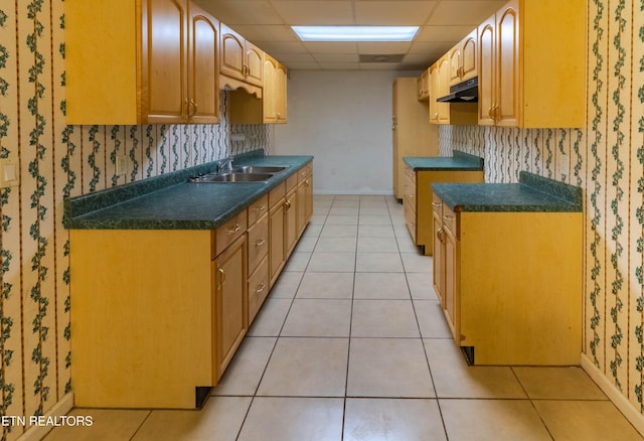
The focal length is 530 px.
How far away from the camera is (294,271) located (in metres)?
4.44

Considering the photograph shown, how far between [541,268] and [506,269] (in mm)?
167

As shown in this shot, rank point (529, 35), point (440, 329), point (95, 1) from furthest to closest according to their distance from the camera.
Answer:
point (440, 329) > point (529, 35) > point (95, 1)

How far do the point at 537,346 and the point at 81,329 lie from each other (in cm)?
213

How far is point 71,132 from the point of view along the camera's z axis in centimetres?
219

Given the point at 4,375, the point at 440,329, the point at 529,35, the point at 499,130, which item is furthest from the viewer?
the point at 499,130

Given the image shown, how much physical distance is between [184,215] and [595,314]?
6.30 feet

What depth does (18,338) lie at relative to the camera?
187cm

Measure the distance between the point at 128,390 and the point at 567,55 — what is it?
250 centimetres

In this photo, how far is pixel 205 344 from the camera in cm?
221

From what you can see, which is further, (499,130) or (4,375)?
(499,130)

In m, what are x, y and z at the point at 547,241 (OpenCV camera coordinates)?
(1.10, 0.10, 2.58)

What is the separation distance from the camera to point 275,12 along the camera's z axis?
4.43m

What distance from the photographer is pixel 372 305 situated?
357 centimetres

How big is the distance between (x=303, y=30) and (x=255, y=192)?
303 cm

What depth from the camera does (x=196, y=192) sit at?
10.1 ft

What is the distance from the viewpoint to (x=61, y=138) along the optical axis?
6.95 feet

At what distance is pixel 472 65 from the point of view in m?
3.97

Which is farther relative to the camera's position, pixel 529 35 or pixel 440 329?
pixel 440 329

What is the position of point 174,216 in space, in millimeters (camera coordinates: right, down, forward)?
(-623, -15, 2236)

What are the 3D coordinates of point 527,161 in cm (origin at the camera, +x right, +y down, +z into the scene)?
(132, -38, 340)

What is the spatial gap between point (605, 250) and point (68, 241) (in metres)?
2.28

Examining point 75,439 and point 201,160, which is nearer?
point 75,439
